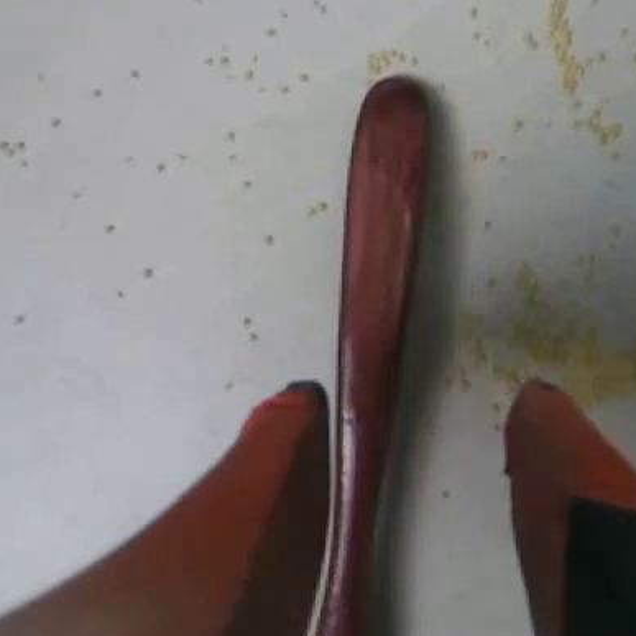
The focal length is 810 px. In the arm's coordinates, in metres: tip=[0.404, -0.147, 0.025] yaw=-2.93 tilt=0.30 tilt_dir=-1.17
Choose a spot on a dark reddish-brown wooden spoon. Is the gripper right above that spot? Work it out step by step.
Dark reddish-brown wooden spoon: at (391, 142)
Going straight down, the gripper lands at: (435, 383)
Gap right in the picture ~ -0.009 m
Gap up in the picture ~ 0.045 m
Picture right, in the arm's axes = (cos(yaw), sin(yaw)) = (cos(-2.93), sin(-2.93)) = (-0.978, -0.210)
Picture up, in the arm's axes = (-sin(yaw), cos(yaw)) = (0.210, -0.978)
Move = gap right * picture right + gap up * picture up = -0.009 * (-0.978, -0.210) + 0.045 * (0.210, -0.978) = (0.018, -0.042) m
New position = tip + move = (0.404, -0.147) + (0.018, -0.042) = (0.422, -0.189) m
Distance to move = sqrt(0.018**2 + (-0.042)**2) = 0.046 m
Lined up (within 0.02 m)? 0.046 >= 0.02, so no
